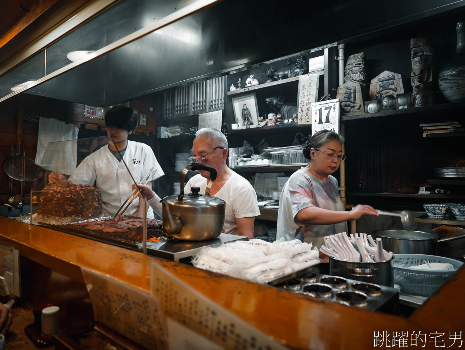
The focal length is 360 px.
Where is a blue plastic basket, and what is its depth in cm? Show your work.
Pixel: (421, 276)
Opposite edges: (393, 274), (463, 263)
Apparent size = sqrt((463 - 393)^2 + (274 - 263)^2) = 71 px
True size: about 26.0 cm
Distance = focal length * true size / apparent size = 360 * 26.0 / 71 = 131.8 cm
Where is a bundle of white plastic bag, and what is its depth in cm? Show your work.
Pixel: (257, 259)
Opposite edges: (192, 261), (317, 257)
Apparent size = sqrt((317 - 192)^2 + (261 - 257)^2) = 125 px
True size: about 43.8 cm
Distance = focal length * true size / apparent size = 360 * 43.8 / 125 = 126.1 cm
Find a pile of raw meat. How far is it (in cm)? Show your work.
Pixel: (120, 229)
Opposite edges: (61, 225), (164, 232)
Apparent size = sqrt((164 - 61)^2 + (232 - 225)^2) = 103 px
True size: about 49.5 cm
Distance = focal length * true size / apparent size = 360 * 49.5 / 103 = 173.0 cm
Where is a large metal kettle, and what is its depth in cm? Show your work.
Pixel: (194, 210)
Opposite edges: (185, 240), (207, 165)
Apparent size = sqrt((207 - 185)^2 + (240 - 165)^2) = 78 px
True size: about 32.0 cm
Distance = focal length * true size / apparent size = 360 * 32.0 / 78 = 147.7 cm
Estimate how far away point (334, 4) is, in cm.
186.8
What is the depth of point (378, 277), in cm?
122.9
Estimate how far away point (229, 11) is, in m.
2.104
